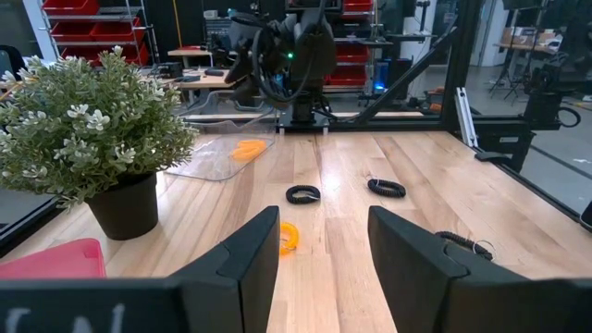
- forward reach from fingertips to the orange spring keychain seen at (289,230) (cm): 24.8
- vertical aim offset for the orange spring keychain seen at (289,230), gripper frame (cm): down: 15.6
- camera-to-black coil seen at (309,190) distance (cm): 48.9
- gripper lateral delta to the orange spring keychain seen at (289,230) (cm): left: 2.4
